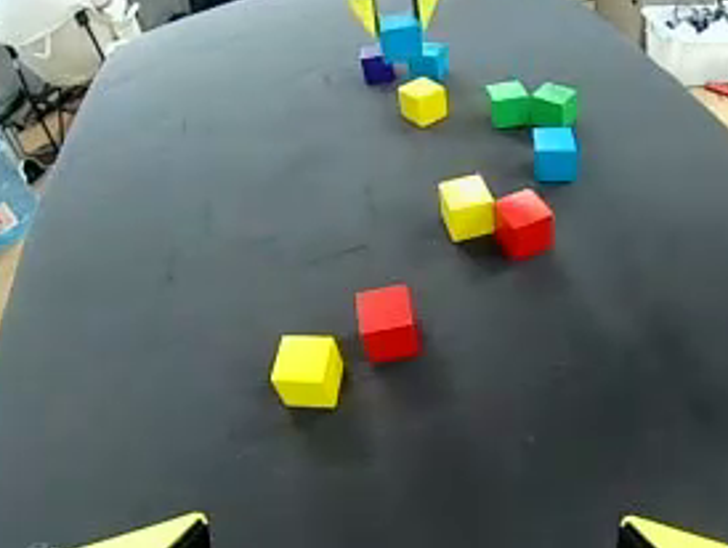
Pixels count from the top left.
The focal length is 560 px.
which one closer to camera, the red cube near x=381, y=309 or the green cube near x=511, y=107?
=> The red cube
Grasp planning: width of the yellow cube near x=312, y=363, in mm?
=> About 38 mm
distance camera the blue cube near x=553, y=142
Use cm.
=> About 39.2 cm
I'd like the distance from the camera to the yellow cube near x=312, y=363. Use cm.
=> About 30.2 cm
